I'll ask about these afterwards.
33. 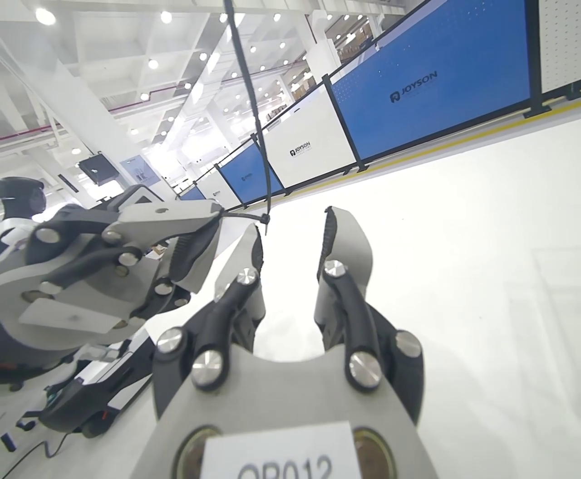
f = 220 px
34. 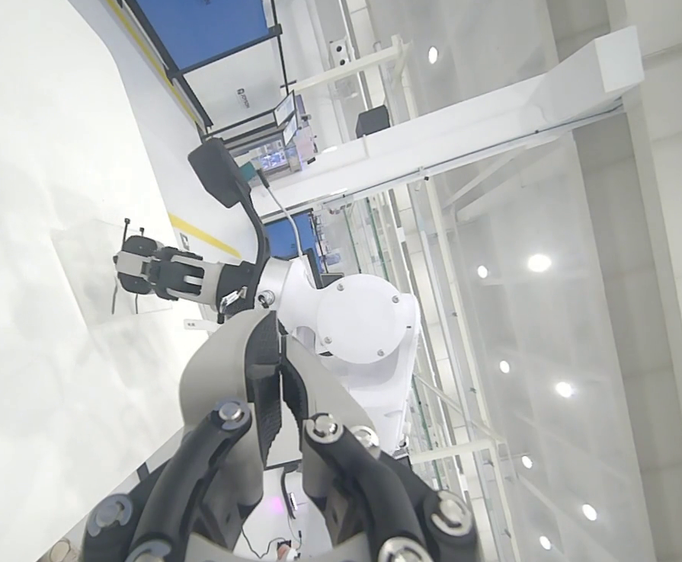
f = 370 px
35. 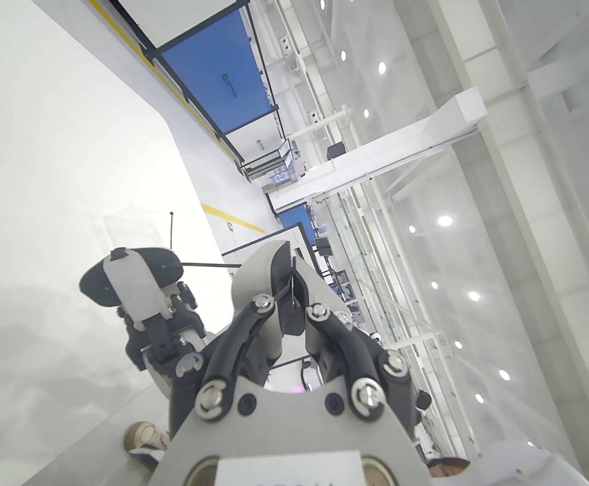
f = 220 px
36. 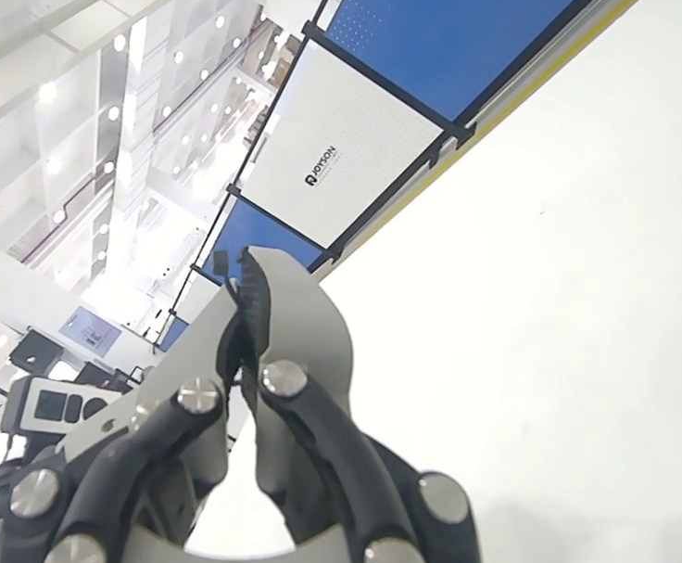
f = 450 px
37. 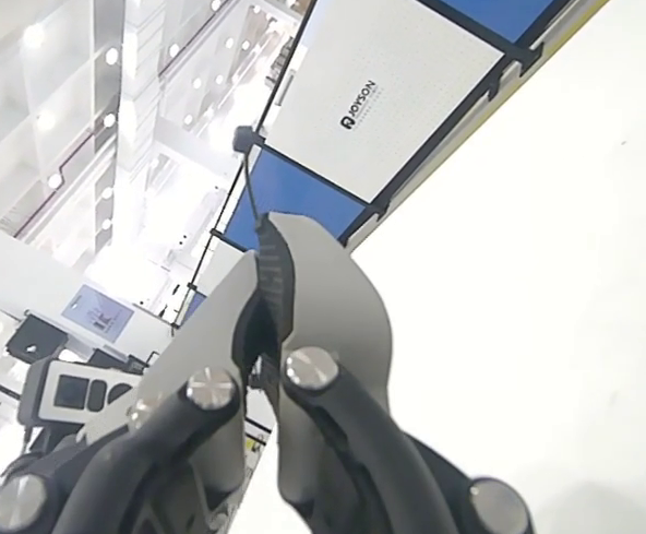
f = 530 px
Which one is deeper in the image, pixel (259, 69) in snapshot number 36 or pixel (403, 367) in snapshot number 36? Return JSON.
{"estimate": "pixel (259, 69) in snapshot number 36"}
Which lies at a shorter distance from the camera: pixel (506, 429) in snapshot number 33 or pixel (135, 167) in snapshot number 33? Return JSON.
{"estimate": "pixel (506, 429) in snapshot number 33"}
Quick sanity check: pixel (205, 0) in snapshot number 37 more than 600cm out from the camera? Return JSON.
{"estimate": true}
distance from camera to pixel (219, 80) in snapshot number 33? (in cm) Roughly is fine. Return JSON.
{"estimate_cm": 753}
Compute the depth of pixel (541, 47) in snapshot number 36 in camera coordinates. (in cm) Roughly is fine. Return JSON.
{"estimate_cm": 232}
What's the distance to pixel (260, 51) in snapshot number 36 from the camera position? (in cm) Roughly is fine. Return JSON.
{"estimate_cm": 965}
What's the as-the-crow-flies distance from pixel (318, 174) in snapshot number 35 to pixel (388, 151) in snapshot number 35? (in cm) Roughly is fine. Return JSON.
{"estimate_cm": 89}
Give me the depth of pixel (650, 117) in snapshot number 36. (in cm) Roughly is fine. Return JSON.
{"estimate_cm": 33}
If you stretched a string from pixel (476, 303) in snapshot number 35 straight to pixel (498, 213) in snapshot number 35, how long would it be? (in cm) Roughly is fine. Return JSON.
{"estimate_cm": 134}
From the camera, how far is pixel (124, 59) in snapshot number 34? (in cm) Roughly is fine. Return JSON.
{"estimate_cm": 197}
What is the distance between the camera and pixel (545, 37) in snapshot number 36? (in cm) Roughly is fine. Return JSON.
{"estimate_cm": 228}
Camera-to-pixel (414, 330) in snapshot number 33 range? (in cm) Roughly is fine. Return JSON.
{"estimate_cm": 19}
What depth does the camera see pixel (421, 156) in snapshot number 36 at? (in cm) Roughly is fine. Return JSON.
{"estimate_cm": 289}
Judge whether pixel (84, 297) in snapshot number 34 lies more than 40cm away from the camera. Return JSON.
{"estimate": false}
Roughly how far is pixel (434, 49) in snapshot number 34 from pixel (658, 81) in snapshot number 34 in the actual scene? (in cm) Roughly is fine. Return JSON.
{"estimate_cm": 219}
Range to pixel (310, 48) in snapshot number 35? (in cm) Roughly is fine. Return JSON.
{"estimate_cm": 392}
